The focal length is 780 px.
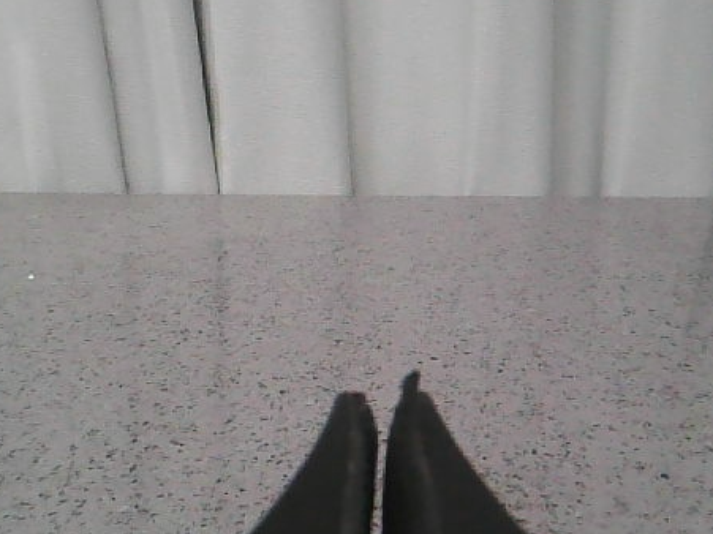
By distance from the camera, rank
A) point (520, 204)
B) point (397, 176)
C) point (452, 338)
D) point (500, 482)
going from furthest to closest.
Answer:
point (397, 176)
point (520, 204)
point (452, 338)
point (500, 482)

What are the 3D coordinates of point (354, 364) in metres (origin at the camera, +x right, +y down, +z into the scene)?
(-0.001, 0.044, 0.358)

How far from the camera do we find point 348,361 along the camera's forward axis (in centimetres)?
36.1

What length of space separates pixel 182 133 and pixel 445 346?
12.63 inches

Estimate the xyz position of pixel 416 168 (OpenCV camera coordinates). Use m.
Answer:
(0.049, -0.080, 0.628)

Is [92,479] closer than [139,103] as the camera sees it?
Yes

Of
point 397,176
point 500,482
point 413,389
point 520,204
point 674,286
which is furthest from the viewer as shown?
point 397,176

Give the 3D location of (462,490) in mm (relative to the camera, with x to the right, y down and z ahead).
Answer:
(12, 24, 86)

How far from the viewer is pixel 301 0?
560mm

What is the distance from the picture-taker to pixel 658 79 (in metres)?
0.572

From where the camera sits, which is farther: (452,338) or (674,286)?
(674,286)

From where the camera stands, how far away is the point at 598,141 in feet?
1.995

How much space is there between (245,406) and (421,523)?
0.255 m

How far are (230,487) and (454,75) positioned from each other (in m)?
0.406

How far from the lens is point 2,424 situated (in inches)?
12.62

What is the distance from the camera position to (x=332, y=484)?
8.7 centimetres

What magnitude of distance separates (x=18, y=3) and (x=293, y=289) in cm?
32.1

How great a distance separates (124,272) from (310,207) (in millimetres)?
160

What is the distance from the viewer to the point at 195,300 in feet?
1.409

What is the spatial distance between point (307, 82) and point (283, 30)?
4.1 centimetres

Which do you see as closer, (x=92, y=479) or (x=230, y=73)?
(x=92, y=479)

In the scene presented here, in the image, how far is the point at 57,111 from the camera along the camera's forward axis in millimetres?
600

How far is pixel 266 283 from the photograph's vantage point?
1.473ft
